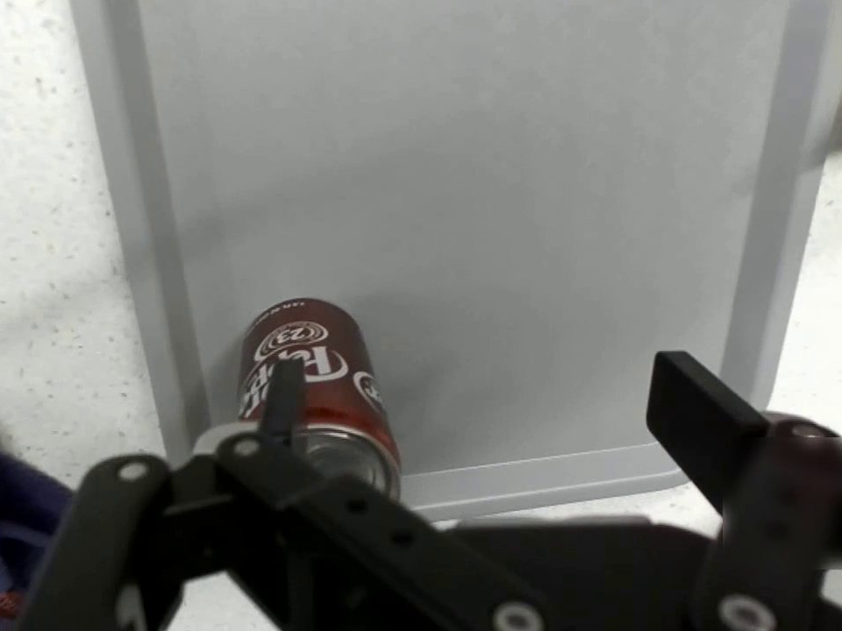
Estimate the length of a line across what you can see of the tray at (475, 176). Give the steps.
Physical span ~ 30.9 cm
Edges: (124, 259), (802, 259)
Span in the image = 802 - 124 = 678 px
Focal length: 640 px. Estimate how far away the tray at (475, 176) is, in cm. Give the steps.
Depth = focal length * physical span / span in the image = 640 * 30.9 / 678 = 29.2 cm
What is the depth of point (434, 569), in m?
0.076
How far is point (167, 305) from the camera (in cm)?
27.2
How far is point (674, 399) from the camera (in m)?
0.148
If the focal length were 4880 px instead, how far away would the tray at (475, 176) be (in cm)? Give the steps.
Depth = focal length * physical span / span in the image = 4880 * 30.9 / 678 = 222.4 cm
